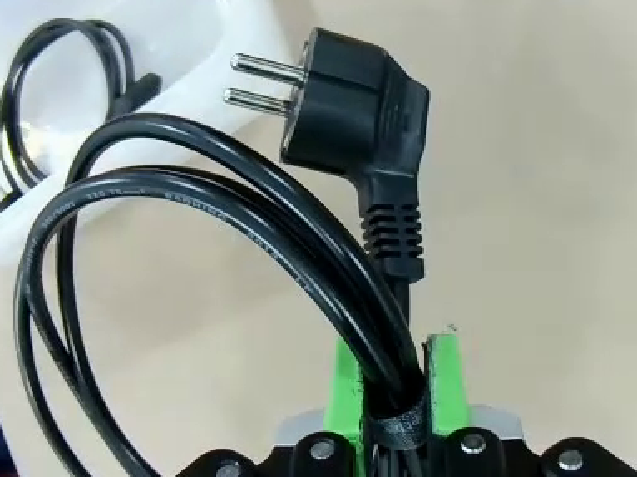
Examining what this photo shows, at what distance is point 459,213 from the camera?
35.6cm

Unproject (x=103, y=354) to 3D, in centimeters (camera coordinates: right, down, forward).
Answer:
(-16.8, 8.9, 44.5)

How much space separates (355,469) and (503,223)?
266 mm

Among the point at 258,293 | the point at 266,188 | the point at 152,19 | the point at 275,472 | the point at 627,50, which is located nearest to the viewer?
the point at 275,472

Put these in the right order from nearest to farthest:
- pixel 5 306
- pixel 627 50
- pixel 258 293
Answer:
pixel 627 50 < pixel 258 293 < pixel 5 306

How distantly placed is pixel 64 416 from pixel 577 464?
0.461 meters

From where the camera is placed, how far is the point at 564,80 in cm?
33.5

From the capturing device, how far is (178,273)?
1.383 ft

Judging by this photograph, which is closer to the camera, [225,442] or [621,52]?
[621,52]

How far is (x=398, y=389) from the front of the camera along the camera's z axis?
0.451 feet

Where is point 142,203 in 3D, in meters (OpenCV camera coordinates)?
(-0.131, -0.025, 0.435)

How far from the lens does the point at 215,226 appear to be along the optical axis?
0.412 m

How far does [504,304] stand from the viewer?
0.345 m

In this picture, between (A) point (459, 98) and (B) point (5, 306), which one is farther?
(B) point (5, 306)

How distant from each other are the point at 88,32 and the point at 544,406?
40.7 centimetres

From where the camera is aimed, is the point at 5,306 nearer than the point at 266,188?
No

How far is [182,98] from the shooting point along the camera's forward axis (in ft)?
0.974

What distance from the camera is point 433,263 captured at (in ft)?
1.183

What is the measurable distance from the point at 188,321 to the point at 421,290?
0.166 meters

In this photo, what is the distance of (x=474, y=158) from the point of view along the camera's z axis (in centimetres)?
35.3

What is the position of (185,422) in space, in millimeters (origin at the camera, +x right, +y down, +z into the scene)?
(-99, 133, 418)

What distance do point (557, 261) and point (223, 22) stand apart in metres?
0.278

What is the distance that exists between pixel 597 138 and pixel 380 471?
265 mm
